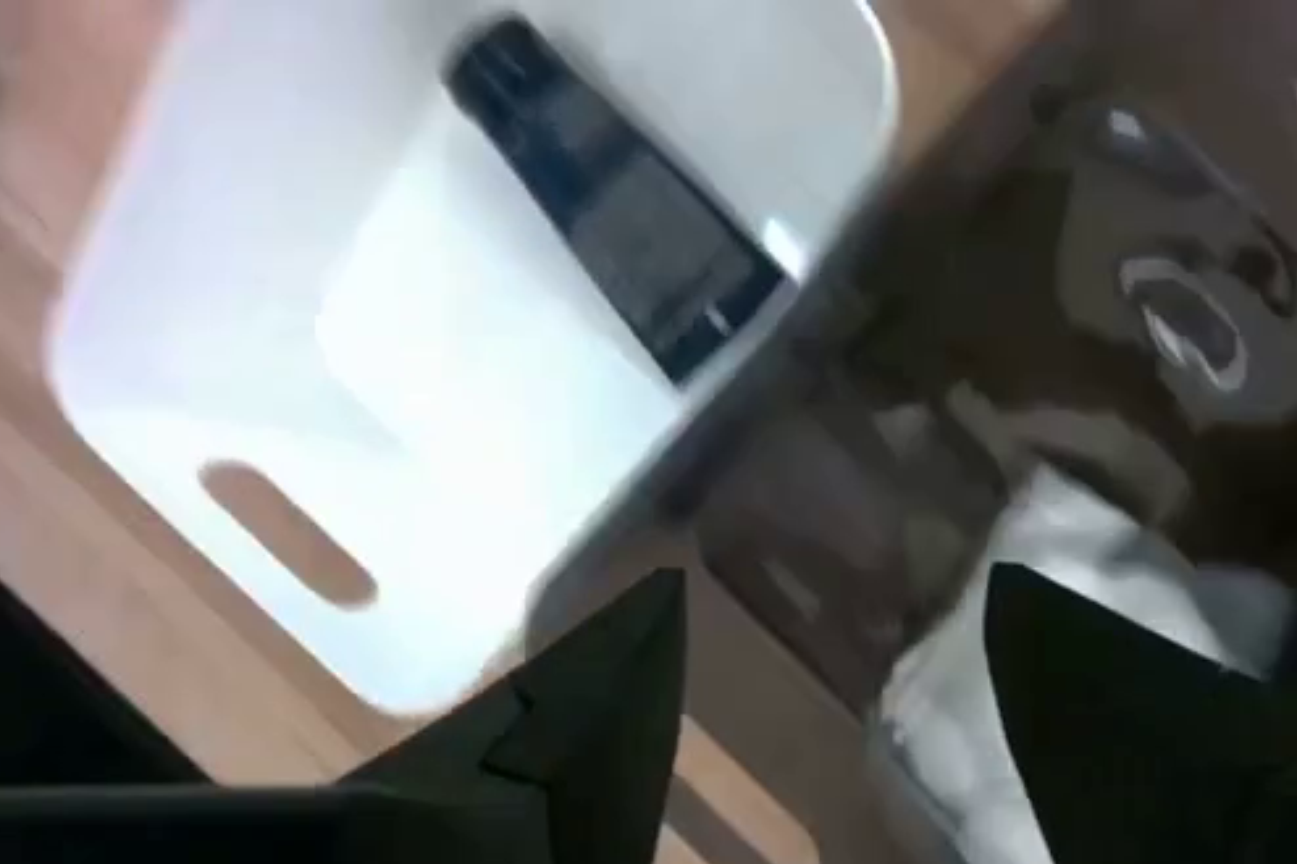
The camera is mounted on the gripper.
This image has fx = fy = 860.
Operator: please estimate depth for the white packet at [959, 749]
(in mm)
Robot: 195 mm.
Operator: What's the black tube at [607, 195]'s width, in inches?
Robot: 1.3 in.
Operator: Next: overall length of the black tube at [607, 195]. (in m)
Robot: 0.100 m.
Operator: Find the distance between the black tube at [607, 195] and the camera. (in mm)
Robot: 226 mm.
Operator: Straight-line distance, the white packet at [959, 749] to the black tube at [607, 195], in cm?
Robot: 16.4 cm.
